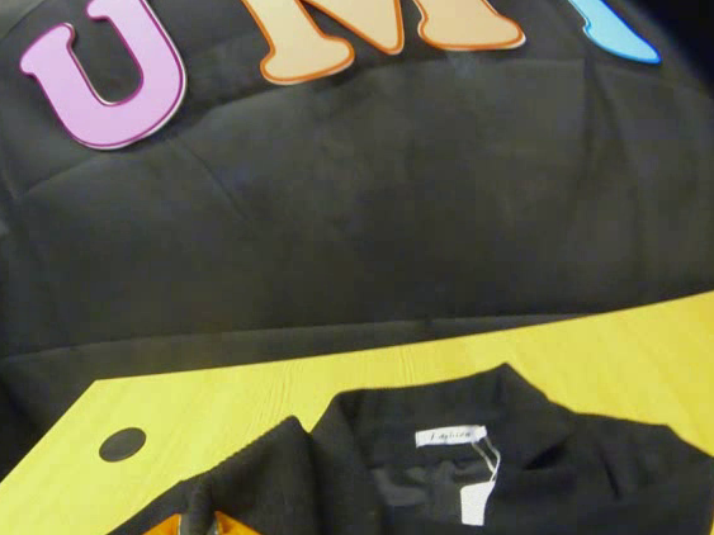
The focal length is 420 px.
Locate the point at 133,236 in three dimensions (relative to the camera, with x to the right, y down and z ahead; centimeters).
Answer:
(-31.3, -6.3, 54.7)

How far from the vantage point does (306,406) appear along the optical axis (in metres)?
0.334

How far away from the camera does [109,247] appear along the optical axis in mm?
554

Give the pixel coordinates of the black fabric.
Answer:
[268,465]

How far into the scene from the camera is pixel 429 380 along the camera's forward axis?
1.140 ft

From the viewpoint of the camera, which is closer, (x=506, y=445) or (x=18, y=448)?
(x=506, y=445)

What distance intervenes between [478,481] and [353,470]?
0.088 m

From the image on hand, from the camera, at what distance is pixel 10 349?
0.604m

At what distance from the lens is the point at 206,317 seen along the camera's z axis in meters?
0.582

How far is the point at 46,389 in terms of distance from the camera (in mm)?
631

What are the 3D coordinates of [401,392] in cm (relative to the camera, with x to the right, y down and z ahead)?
(4.0, 11.0, 32.9)

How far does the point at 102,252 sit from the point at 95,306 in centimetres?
11.0

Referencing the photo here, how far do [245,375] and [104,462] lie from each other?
173 millimetres

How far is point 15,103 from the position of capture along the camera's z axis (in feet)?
1.605

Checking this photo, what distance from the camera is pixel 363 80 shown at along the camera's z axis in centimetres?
47.0

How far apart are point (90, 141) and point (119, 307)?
308 mm

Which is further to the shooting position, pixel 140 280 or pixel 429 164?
pixel 140 280
